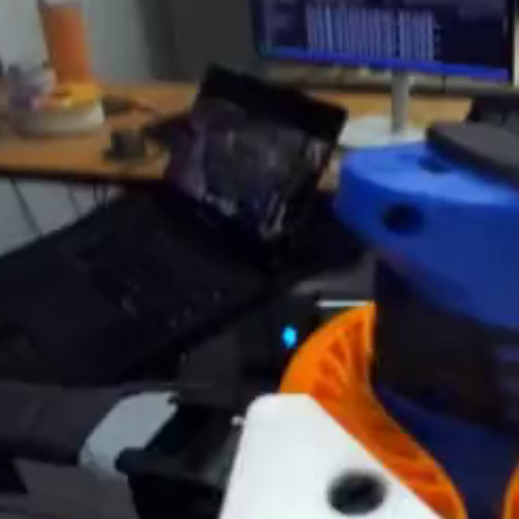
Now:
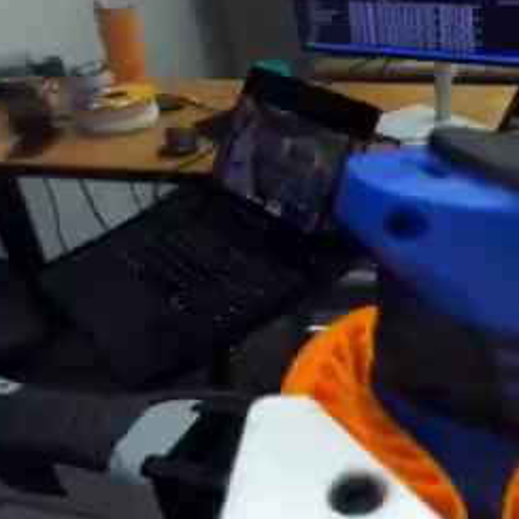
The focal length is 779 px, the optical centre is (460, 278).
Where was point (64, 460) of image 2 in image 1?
[29, 454]
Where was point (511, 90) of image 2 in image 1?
[466, 103]
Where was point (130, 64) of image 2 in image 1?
[75, 64]
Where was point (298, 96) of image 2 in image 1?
[264, 98]
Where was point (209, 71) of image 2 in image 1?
[155, 75]
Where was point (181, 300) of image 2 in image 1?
[133, 304]
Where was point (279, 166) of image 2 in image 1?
[238, 168]
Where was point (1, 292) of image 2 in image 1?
out of view
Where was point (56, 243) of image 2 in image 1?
out of view
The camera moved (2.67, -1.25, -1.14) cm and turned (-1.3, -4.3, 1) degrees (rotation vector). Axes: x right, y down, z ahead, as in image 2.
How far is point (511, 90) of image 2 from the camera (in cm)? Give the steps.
In image 1: (466, 103)
Lens distortion: small
Corrected for the turn = (466, 103) rotated by (1.3, 4.3, -1) degrees = (522, 83)
Disparity in x = 522 - 511 = 11 px
Pixels from centre = 522 - 460 = 62 px
Depth = (focal length * move right - pixels from centre * move ahead) / disparity = (779 * 2.67 - 62 * (-1.14)) / 11 = (2079.93 - (-70.68)) / 11 = 2150.61 / 11 = 195.5 cm
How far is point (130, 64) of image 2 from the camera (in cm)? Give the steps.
In image 1: (75, 64)
Lens distortion: small
Corrected for the turn = (75, 64) rotated by (1.3, 4.3, -1) degrees = (139, 58)
Disparity in x = 139 - 130 = 9 px, too small to triangulate
Depth by eye ~ 206.7 cm
